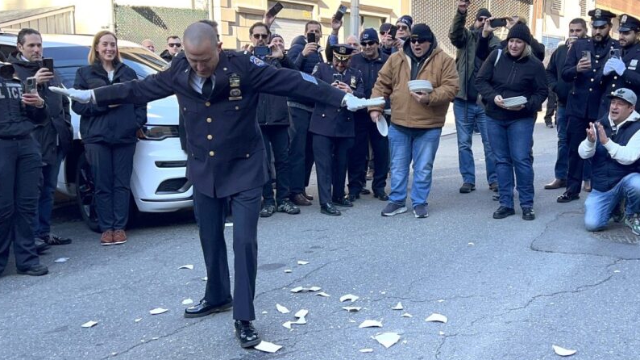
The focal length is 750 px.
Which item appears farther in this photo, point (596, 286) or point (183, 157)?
point (183, 157)

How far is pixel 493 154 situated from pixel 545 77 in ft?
3.47

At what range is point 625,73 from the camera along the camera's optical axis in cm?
739

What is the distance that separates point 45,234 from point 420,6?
18.6m

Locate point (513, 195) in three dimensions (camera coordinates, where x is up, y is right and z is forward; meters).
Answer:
(-0.16, 1.96, 7.52)

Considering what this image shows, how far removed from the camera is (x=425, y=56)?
25.2ft

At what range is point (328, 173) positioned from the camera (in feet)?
26.8

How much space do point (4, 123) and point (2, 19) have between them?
39.0 ft

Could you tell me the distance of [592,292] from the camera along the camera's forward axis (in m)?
5.08

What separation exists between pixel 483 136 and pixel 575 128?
1495mm

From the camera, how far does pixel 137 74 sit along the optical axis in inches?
308

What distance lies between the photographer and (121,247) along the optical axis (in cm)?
690

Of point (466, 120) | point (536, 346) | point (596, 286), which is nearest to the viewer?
point (536, 346)

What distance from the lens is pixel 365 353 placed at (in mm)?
4238

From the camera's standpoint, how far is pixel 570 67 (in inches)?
319

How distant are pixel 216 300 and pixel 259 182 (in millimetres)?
951

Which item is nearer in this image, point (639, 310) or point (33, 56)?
point (639, 310)

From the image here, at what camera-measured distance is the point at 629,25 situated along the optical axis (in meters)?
7.59

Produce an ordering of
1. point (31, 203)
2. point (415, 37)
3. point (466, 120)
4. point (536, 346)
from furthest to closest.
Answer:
point (466, 120)
point (415, 37)
point (31, 203)
point (536, 346)

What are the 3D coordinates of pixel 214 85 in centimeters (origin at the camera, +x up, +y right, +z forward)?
(54, -61, 437)

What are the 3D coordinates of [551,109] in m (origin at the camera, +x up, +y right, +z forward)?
(1.45, 4.76, 15.11)

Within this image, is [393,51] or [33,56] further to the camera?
[393,51]

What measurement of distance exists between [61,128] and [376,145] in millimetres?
3535
